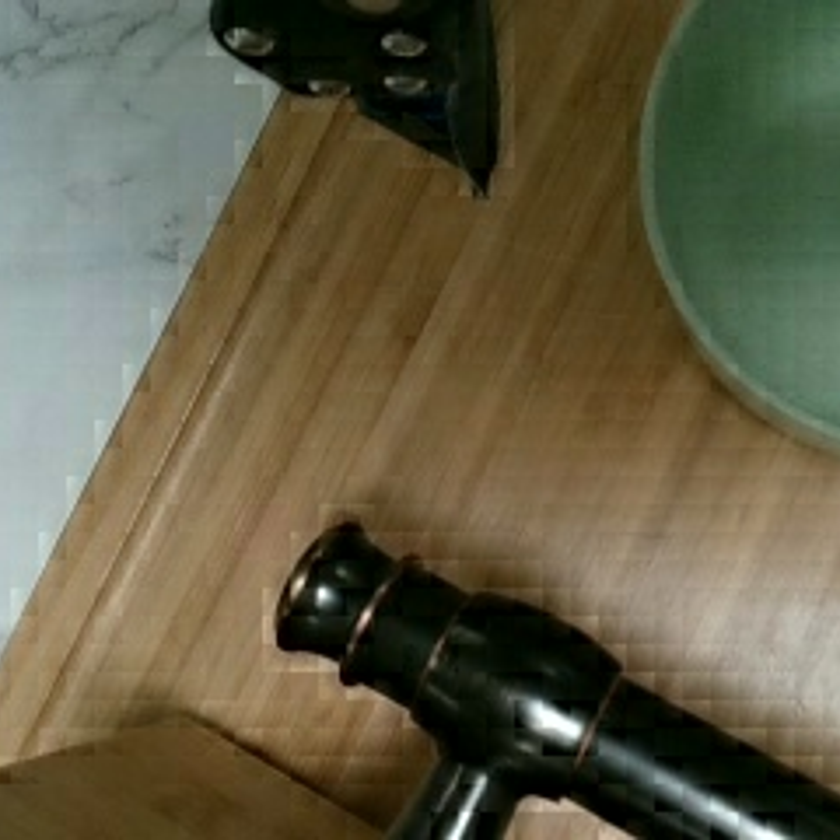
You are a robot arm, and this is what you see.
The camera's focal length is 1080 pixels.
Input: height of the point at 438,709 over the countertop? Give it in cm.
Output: around 7.3 centimeters
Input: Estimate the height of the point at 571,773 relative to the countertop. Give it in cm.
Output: around 7.2 centimeters
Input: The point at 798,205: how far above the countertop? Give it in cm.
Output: around 0.0 centimeters
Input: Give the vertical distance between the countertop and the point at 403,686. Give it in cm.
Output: around 7.3 centimeters
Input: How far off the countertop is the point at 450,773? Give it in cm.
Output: around 7.0 centimeters
